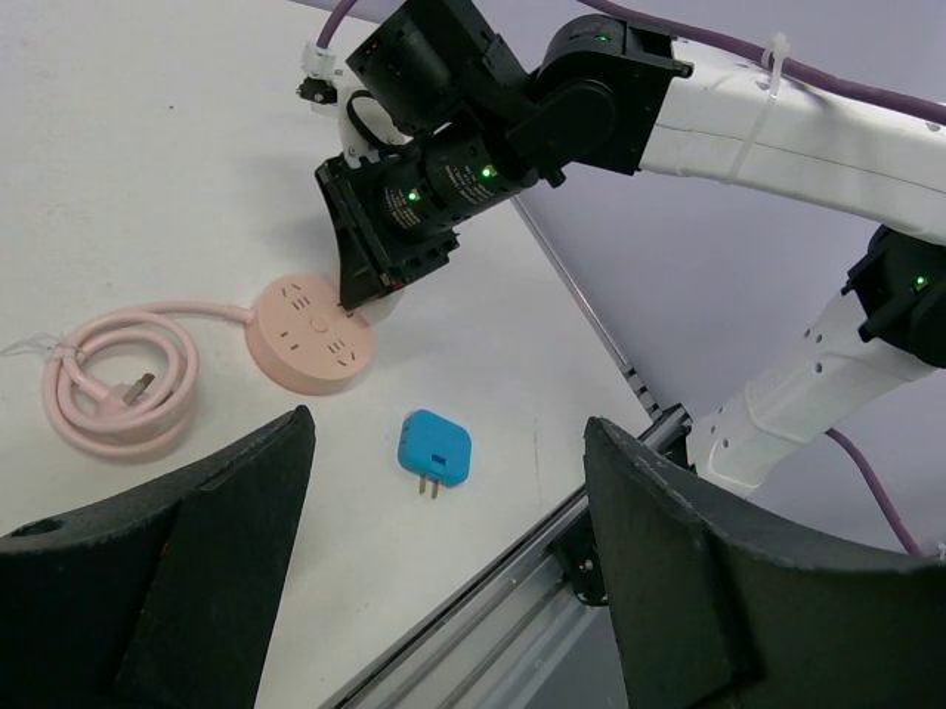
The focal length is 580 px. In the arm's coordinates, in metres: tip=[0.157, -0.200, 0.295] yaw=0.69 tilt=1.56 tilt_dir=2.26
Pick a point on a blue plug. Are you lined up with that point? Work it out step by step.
Blue plug: pixel (435, 449)
Spot straight below the gripper: (156, 635)
Gap right in the image ≈ 0.167 m
Gap up in the image ≈ 0.172 m
Image right, in the arm's axes = (cos(yaw), sin(yaw)) = (cos(0.69), sin(0.69)) = (0.771, 0.637)
Image up, in the arm's axes = (-sin(yaw), cos(yaw)) = (-0.637, 0.771)
Move = gap right × image right + gap up × image up = 0.167 × (0.771, 0.637) + 0.172 × (-0.637, 0.771) = (0.019, 0.239) m
Target = tip + move = (0.157, -0.200) + (0.019, 0.239) = (0.176, 0.039) m
Distance to move = √(0.019² + 0.239²) = 0.240 m
Lined up (within 0.02 m)? 0.240 ≥ 0.02, so no
